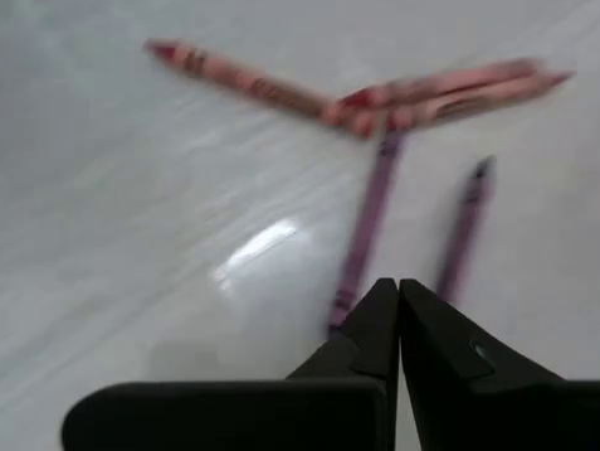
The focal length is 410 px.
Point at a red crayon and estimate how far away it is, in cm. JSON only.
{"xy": [189, 59], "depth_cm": 15.8}
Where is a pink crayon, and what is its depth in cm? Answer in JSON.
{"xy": [404, 91], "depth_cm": 17.4}
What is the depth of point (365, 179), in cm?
16.4
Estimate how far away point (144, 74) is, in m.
0.158
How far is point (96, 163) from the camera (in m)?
0.149
